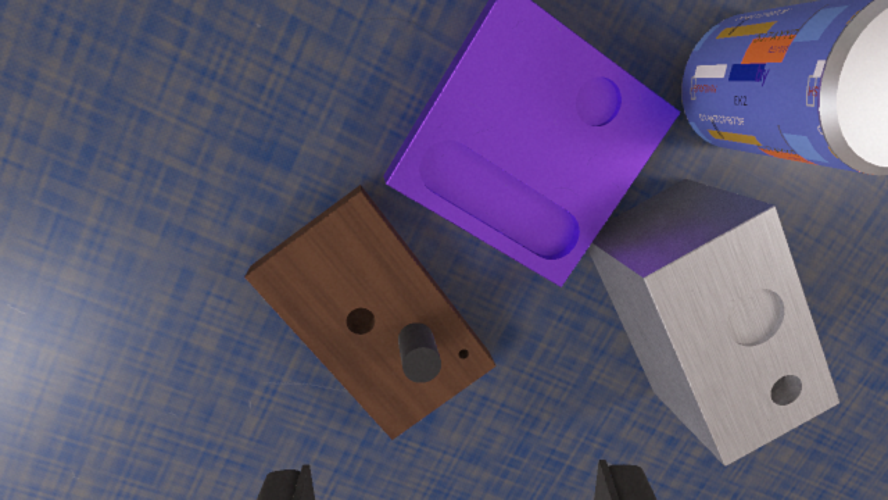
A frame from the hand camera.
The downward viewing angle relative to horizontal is 72°.
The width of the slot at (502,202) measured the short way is 1 inch.
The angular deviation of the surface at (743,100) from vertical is 0°.
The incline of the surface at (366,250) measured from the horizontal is 0°.
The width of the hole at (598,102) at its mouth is 1 inch.
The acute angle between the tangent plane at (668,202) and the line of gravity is 0°.
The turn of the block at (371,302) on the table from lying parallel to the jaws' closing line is 56°.
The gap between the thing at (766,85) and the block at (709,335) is 1 inch.
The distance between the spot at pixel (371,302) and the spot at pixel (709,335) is 7 inches.
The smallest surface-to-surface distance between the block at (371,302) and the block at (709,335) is 3 inches.
